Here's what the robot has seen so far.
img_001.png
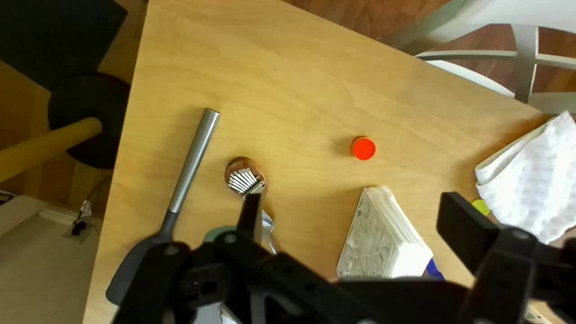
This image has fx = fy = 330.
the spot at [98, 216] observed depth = 153.0cm.
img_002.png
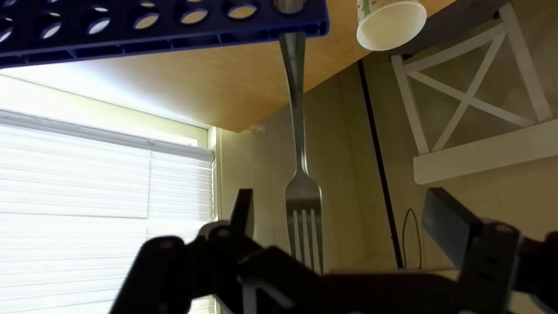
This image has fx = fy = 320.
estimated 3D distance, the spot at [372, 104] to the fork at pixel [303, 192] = 113.3cm.
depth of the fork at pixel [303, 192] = 22.6cm.
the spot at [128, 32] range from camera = 21.8cm.
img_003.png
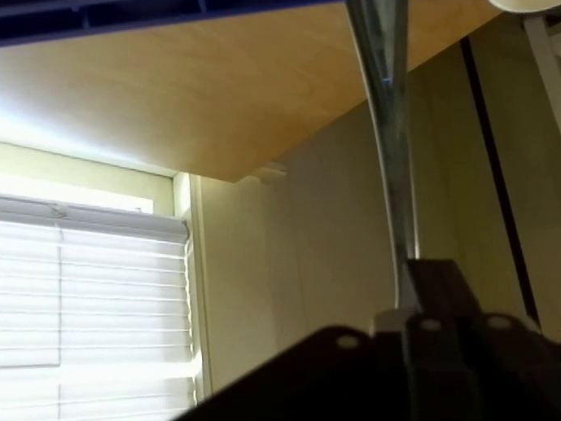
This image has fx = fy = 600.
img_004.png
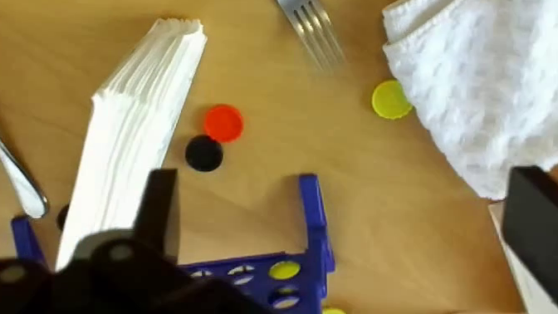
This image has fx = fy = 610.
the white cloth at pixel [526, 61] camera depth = 42.5cm.
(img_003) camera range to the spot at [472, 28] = 59.2cm.
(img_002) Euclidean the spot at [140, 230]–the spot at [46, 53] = 58.7cm.
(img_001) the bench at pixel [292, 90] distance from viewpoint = 45.8cm.
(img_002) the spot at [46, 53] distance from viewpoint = 22.7cm.
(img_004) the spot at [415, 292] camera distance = 56.4cm.
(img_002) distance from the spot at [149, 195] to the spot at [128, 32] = 62.2cm.
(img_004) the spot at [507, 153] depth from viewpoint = 45.7cm.
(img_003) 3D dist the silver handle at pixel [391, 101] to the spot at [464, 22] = 46.8cm.
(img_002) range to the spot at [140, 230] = 73.9cm.
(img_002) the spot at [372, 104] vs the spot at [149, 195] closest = The spot at [149, 195].
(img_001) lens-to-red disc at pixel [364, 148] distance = 47.6cm.
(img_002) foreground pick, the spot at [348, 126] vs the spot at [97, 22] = The spot at [97, 22].
